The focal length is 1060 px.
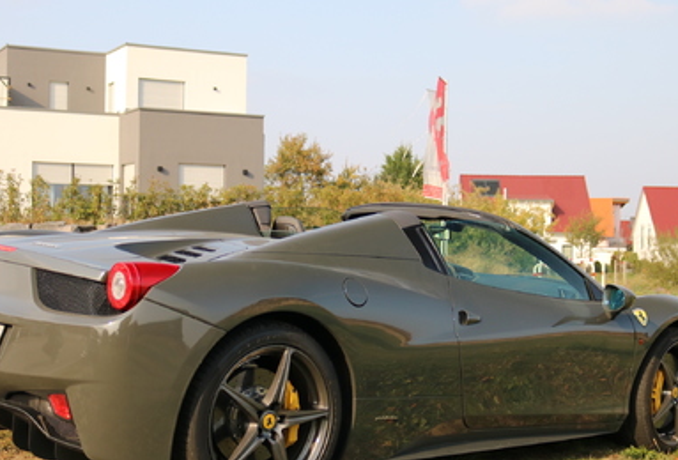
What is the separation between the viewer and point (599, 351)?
17.2 feet

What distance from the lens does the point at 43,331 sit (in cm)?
389

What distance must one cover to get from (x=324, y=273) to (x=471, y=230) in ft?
3.71

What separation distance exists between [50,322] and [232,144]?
134 ft

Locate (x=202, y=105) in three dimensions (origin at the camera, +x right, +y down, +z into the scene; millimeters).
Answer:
(-6088, -5571, 47671)

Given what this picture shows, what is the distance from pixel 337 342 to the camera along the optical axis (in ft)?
13.7

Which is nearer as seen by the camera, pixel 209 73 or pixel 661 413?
pixel 661 413

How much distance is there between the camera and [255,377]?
4.09 meters

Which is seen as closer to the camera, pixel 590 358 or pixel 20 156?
pixel 590 358

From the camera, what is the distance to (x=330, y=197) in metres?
32.8

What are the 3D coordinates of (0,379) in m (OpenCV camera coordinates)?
(-1.27, 0.56, 4.00)

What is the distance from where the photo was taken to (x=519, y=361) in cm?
482

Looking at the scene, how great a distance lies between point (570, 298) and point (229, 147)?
130 feet

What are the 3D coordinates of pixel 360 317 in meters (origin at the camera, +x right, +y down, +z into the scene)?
(0.09, 0.35, 4.26)

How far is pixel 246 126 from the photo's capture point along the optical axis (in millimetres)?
44649

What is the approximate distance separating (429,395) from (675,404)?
1930 millimetres

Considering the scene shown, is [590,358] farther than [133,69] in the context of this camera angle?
No

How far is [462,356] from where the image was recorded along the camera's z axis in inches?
180

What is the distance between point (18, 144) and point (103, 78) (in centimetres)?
755

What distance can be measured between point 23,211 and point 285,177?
1762 centimetres

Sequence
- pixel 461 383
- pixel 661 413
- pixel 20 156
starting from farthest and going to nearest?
pixel 20 156 → pixel 661 413 → pixel 461 383

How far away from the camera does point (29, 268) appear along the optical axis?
13.5 feet

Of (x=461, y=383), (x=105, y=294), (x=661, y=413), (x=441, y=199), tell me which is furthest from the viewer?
(x=441, y=199)
